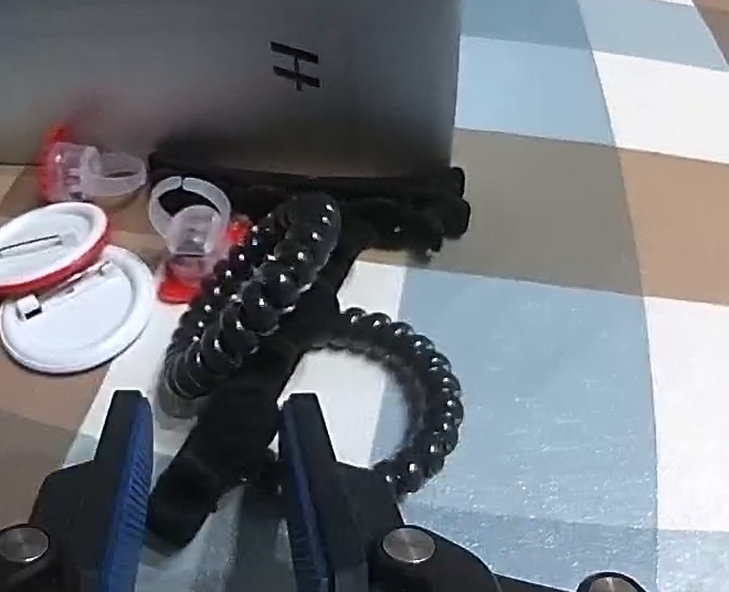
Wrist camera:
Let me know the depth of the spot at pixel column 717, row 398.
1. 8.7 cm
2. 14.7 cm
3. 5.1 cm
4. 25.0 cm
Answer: 2
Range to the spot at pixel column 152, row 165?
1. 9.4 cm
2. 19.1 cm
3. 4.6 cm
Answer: 2
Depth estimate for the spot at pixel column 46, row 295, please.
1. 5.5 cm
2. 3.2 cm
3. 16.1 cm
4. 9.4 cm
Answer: 3
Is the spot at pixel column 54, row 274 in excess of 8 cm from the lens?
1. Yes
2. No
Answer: 1
